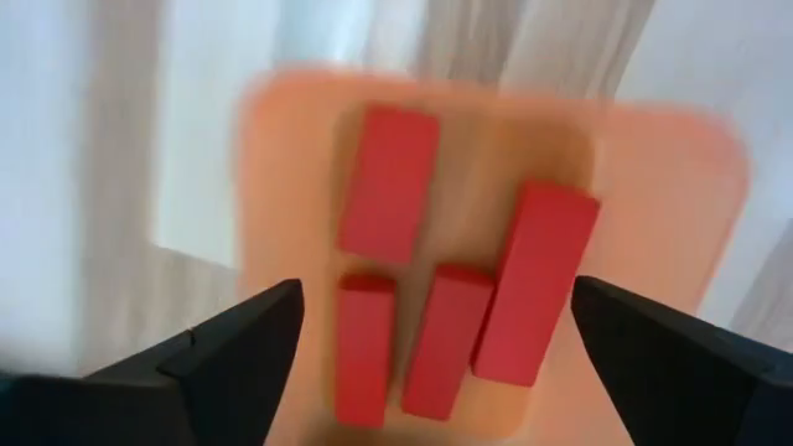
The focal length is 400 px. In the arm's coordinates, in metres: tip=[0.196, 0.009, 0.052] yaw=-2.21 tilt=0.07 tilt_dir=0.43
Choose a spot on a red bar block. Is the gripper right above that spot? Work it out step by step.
Red bar block: at (461, 292)
Going straight down, the gripper lands at: (434, 224)
Gap right in the image ≈ 0.011 m
Gap up in the image ≈ -0.024 m
Image right, in the arm's axes = (cos(yaw), sin(yaw)) = (cos(-2.21), sin(-2.21)) = (-0.597, -0.803)
Image up, in the arm's axes = (-sin(yaw), cos(yaw)) = (0.803, -0.597)
Move = gap right × image right + gap up × image up = 0.011 × (-0.597, -0.803) + (-0.024) × (0.803, -0.597) = (-0.026, 0.005) m
Target = tip + move = (0.196, 0.009) + (-0.026, 0.005) = (0.170, 0.014) m
Distance to move = √((-0.026)² + 0.005²) = 0.026 m
Lined up (within 0.02 m)? 0.026 ≥ 0.02, so no
